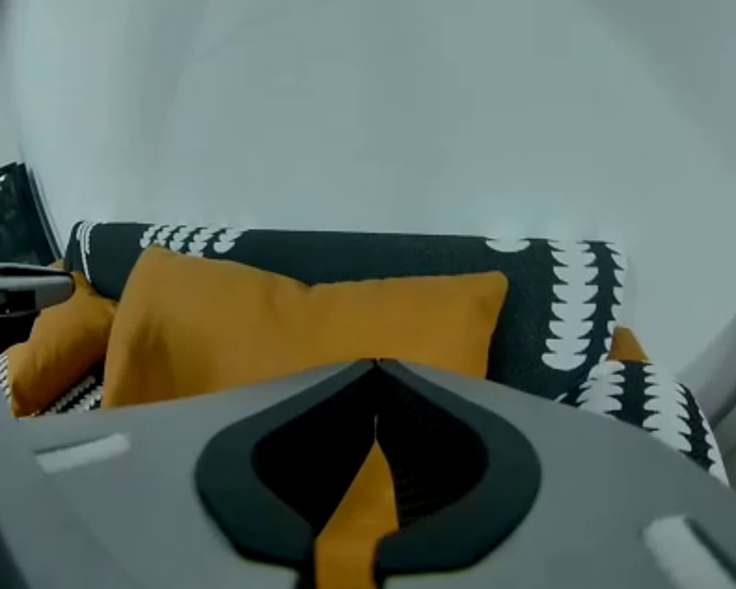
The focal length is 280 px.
From where this photo was taken, how far away is pixel x=224, y=19? In millimeters, please. -> About 256 millimetres from the camera.
From where this photo was taken, how far away is the large orange pillow at x=289, y=323? In millimeters, please. -> About 288 millimetres from the camera.
From where this photo was taken, how far away is pixel x=373, y=12? In millimeters, please. -> About 206 millimetres from the camera.
From where this photo was taken, how far away is pixel x=448, y=19? In millimeters, please. -> About 190 millimetres from the camera.
From where this photo was taken, how far away is pixel x=464, y=194? In millimeters, please. -> About 293 millimetres from the camera.
